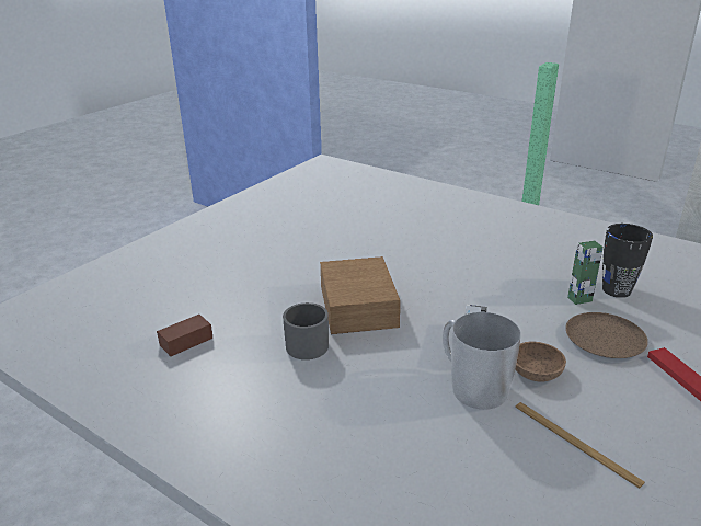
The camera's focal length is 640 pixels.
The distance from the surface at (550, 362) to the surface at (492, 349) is 11.0cm.
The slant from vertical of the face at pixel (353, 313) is 0 degrees.
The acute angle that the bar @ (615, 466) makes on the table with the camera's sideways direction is 51 degrees.
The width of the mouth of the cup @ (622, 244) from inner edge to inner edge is 7.0cm.
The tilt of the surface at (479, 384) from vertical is 4 degrees.
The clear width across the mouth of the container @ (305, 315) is 6.5cm.
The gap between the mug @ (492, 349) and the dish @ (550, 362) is 2.1cm.
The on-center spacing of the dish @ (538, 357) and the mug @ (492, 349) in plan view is 10.8cm.
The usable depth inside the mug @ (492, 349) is 11.0cm.
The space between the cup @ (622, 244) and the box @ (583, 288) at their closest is 2.8cm.
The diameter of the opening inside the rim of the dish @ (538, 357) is 7.7cm.
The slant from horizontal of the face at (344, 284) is 0 degrees.
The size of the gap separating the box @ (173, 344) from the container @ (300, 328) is 12.9cm.
